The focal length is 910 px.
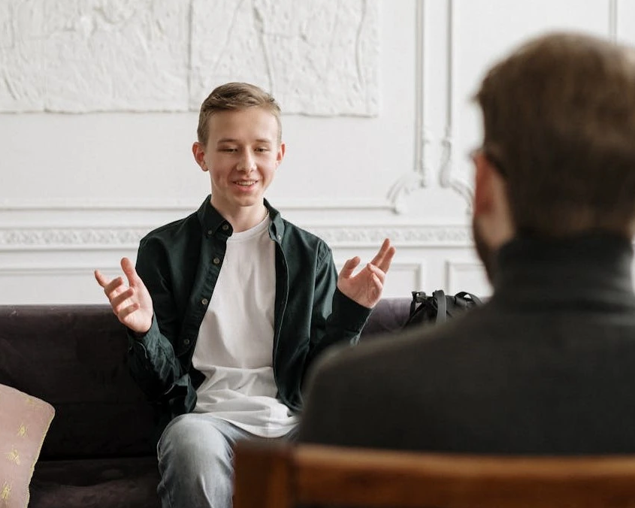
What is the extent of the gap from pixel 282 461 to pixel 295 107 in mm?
3430

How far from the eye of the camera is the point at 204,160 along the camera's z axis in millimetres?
2328

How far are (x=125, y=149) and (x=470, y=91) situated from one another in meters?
1.58

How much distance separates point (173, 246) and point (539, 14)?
2686 millimetres

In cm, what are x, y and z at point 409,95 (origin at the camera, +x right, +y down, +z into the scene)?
(42, -72, 413)

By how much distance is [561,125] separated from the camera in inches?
28.3

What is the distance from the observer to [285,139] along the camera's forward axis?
399cm

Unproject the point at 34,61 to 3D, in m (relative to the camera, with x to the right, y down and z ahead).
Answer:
(-1.18, -0.80, 3.79)

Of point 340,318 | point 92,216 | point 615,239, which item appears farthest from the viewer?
point 92,216

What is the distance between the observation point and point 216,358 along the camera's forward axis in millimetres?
2163

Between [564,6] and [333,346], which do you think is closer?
[333,346]

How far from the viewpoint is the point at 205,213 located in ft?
7.42

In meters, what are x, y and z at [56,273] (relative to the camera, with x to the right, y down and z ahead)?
(-1.11, 0.08, 3.85)

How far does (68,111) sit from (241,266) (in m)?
1.88

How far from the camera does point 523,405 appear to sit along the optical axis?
688 millimetres

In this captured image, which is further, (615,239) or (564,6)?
(564,6)

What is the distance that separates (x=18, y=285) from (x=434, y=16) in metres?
2.20

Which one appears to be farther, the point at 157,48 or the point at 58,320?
the point at 157,48

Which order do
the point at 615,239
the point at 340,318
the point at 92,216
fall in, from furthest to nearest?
the point at 92,216 → the point at 340,318 → the point at 615,239

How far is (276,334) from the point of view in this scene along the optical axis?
216cm

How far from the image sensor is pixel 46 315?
232 centimetres

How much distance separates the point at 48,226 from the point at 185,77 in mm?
861

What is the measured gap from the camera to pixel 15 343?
7.52 feet
